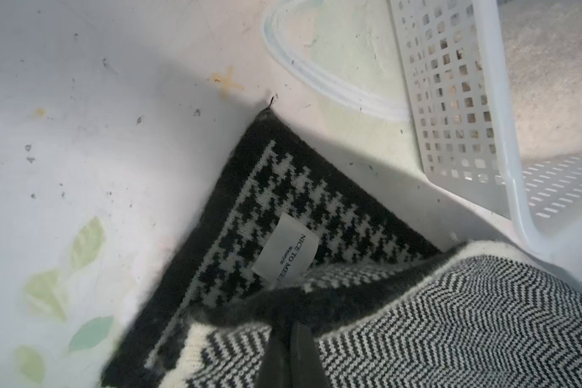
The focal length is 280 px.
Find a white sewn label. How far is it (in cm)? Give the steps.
Location: (286, 249)
Endpoints: (266, 241), (309, 265)
Span in the image = √((309 − 266)² + (265 − 241)²) = 49 px
True span ≈ 4.2 cm
Depth = focal length × true span ÷ span in the image = 280 × 4.2 ÷ 49 = 24.0 cm
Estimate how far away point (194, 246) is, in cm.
20.1
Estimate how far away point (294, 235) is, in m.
0.230
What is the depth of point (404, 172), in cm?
27.5
